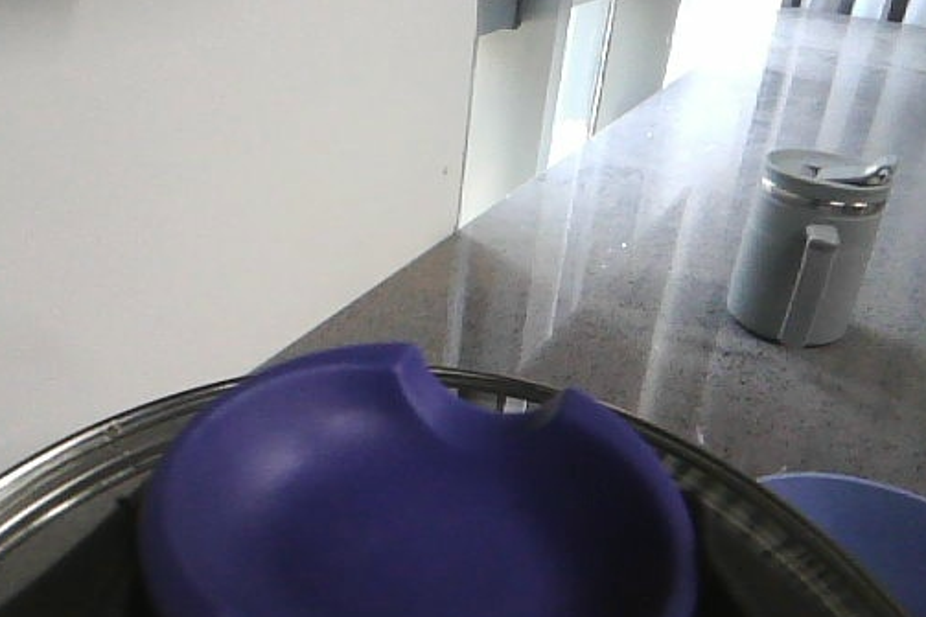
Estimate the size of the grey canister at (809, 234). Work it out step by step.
True span ~ 13.7 cm
Edges: (778, 340), (833, 154)
Span in the image = sqrt((833 - 778)**2 + (340 - 154)**2) = 194 px
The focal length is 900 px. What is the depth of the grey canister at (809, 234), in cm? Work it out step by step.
Depth = focal length * true span / span in the image = 900 * 13.7 / 194 = 63.6 cm
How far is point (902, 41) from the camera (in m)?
1.743
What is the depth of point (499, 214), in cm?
81.4
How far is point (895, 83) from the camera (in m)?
1.410
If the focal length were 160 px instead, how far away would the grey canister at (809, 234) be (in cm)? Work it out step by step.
Depth = focal length * true span / span in the image = 160 * 13.7 / 194 = 11.3 cm
